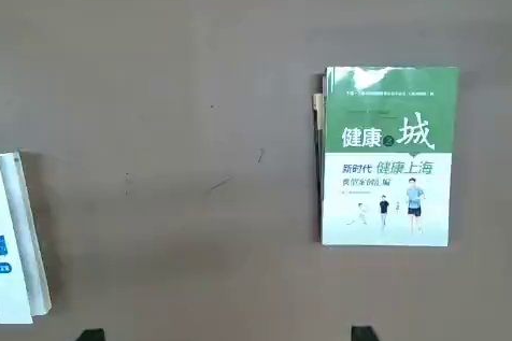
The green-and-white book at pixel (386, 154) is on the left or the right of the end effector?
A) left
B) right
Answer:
B
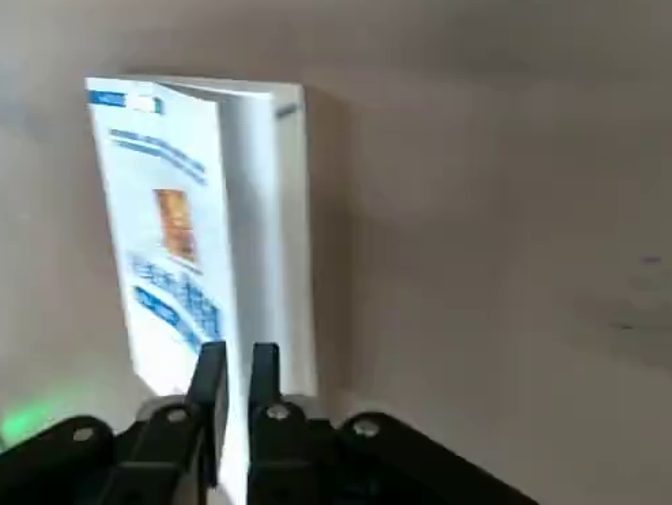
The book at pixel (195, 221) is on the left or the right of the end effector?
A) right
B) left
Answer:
B
